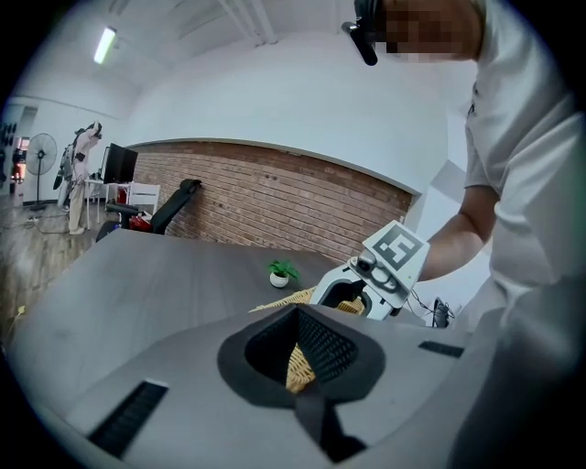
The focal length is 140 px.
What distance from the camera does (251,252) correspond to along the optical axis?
655mm

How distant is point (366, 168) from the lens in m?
0.80

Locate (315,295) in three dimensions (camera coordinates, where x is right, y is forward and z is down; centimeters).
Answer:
(3.6, 21.3, 9.9)

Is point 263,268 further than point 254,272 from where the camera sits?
Yes

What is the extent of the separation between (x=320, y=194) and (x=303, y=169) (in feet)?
0.79

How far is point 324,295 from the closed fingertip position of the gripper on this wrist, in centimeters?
11.4

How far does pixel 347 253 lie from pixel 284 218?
1.873ft

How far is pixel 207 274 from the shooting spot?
388mm

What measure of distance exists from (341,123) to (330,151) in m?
0.24

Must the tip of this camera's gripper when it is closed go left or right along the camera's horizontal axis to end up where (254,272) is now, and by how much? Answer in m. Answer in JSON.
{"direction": "left", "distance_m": 0.153}

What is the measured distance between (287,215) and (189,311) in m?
0.93

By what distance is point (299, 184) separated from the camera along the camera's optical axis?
3.423 feet

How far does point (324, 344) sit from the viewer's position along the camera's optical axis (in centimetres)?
7.1

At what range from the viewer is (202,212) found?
126.9 cm

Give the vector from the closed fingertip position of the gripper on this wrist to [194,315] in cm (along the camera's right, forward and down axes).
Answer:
(-22.4, 13.0, 12.5)

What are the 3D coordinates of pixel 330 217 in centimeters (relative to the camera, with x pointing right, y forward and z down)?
(28.1, 102.8, -13.0)

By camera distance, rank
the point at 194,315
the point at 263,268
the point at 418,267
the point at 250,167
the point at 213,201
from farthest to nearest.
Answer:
the point at 213,201
the point at 250,167
the point at 263,268
the point at 194,315
the point at 418,267

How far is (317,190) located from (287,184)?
23.8cm

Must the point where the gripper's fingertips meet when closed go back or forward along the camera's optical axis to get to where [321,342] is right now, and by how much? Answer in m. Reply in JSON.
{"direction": "back", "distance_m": 0.036}

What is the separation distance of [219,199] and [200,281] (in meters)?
1.08

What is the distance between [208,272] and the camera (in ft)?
1.30

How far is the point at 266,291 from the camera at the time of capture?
1.356 ft

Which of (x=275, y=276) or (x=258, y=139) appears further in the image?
(x=258, y=139)

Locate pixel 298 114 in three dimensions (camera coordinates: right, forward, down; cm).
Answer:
(4.3, 83.1, -89.2)

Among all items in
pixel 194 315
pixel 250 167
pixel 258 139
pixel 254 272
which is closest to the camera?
pixel 194 315

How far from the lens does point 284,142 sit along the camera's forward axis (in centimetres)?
88.6

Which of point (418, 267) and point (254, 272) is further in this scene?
point (254, 272)
